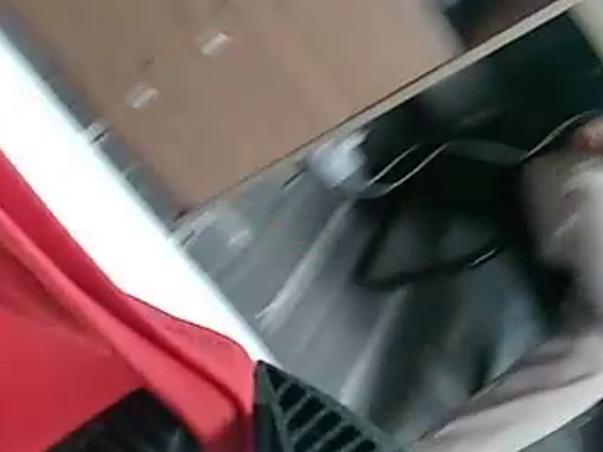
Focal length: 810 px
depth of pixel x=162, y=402 Around 117 millimetres.
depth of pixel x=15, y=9 Around 1436 millimetres.
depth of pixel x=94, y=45 Around 1414 millimetres.
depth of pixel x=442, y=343 Around 1951 millimetres.
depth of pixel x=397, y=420 Around 1724 millimetres.
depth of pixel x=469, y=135 Around 1946 millimetres.
